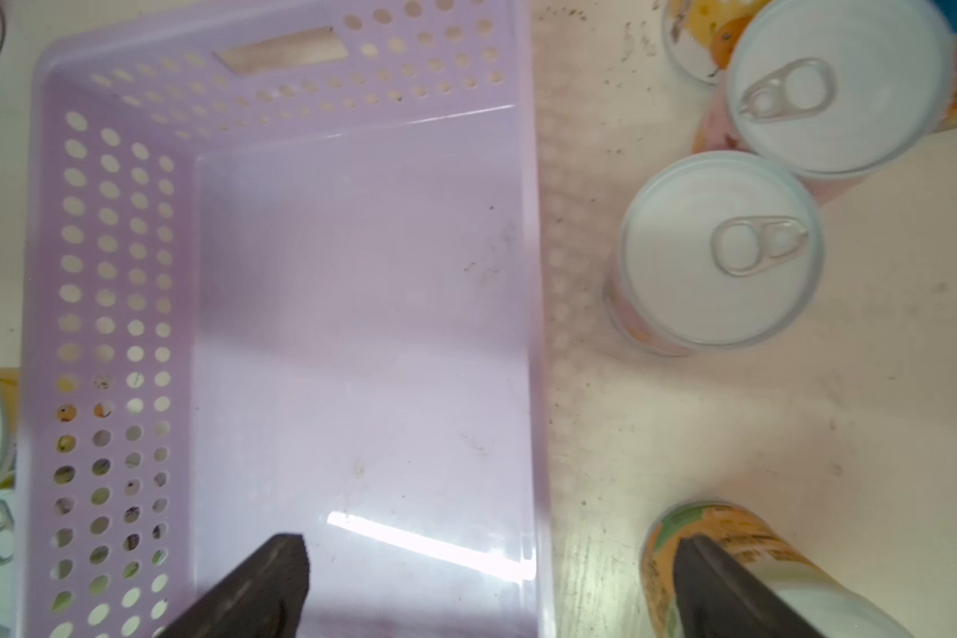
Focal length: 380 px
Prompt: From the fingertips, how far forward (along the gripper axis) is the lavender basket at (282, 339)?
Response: 0.165 m

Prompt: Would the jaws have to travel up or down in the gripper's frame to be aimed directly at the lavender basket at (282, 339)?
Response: down

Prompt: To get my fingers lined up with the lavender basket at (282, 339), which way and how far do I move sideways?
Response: 0.145 m left

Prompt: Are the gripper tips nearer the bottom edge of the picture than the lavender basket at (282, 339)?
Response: yes

